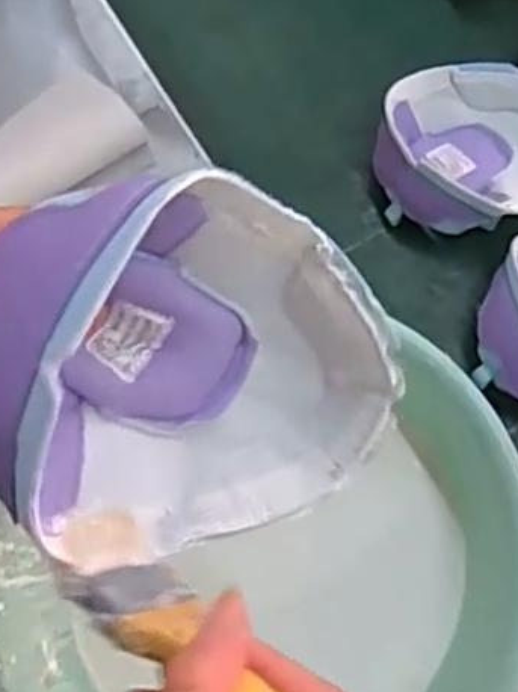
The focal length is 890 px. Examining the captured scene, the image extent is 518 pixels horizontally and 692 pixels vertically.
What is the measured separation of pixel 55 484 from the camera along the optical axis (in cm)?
34.2

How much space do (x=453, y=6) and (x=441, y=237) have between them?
21.6cm

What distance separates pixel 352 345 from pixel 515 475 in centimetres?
20.1

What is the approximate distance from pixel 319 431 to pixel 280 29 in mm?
461

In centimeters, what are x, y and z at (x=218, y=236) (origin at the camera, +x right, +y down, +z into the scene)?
(-1.4, -4.0, 32.7)

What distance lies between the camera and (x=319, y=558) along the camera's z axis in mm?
702

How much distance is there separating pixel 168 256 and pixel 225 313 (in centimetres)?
3.3

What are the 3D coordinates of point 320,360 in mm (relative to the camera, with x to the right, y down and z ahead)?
(26, 5, 373)

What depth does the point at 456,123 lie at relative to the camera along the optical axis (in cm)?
68.2

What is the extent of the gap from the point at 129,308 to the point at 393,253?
0.383 metres

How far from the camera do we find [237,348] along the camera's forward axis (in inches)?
14.19

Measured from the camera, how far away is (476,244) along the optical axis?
0.673 m

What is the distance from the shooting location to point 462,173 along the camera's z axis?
2.120 feet

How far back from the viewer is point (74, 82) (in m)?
0.694

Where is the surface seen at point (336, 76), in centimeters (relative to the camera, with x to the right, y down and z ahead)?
(6.4, -22.5, 72.6)

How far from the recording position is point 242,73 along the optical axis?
2.377ft

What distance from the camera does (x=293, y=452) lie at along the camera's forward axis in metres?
0.387
